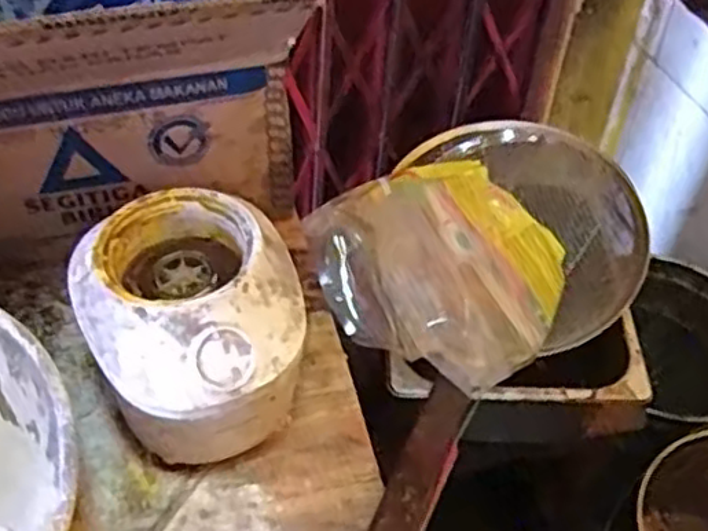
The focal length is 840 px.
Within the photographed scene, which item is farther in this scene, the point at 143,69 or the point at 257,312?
the point at 143,69

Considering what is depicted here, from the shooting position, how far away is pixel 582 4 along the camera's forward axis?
127.6 centimetres

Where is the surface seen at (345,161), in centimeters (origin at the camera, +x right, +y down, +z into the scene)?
(-1.4, -17.7, 142.6)

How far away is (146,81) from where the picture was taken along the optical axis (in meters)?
0.683

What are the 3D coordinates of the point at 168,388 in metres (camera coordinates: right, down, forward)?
(-0.125, 0.083, 0.556)

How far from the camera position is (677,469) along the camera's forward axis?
3.866 ft

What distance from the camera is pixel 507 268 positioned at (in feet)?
2.815

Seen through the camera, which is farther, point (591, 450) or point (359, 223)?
point (591, 450)

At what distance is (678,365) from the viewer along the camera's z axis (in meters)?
1.313

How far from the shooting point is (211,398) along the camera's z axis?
0.559 m

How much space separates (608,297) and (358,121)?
2.018 feet

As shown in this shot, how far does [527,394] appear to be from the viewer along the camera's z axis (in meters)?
0.841

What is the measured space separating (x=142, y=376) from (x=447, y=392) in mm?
301

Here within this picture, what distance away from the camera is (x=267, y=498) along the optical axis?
0.647 metres

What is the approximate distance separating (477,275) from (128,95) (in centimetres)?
36.5

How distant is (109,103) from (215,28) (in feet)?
0.488

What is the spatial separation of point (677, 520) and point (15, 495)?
94.0 cm

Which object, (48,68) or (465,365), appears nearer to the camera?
(48,68)

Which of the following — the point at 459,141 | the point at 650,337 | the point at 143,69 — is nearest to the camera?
the point at 143,69

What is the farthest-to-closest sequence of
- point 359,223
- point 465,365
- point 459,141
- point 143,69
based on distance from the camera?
point 459,141 → point 359,223 → point 465,365 → point 143,69

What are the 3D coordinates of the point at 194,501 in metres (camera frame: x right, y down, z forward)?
(-0.123, 0.183, 0.641)

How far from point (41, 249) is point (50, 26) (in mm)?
304

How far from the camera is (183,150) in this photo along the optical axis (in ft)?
2.425
